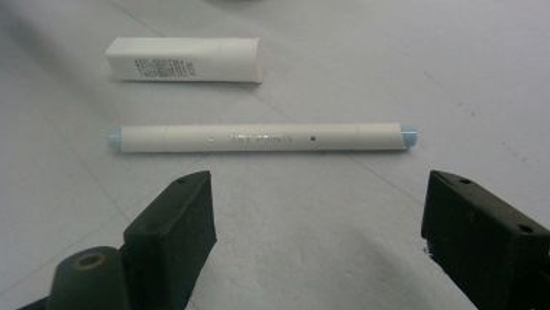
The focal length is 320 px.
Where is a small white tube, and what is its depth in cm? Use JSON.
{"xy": [145, 58], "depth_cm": 17.6}
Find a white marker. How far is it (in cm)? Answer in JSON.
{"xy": [350, 136], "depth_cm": 14.9}
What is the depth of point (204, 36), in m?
0.224
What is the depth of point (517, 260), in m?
0.063
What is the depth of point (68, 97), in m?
0.184
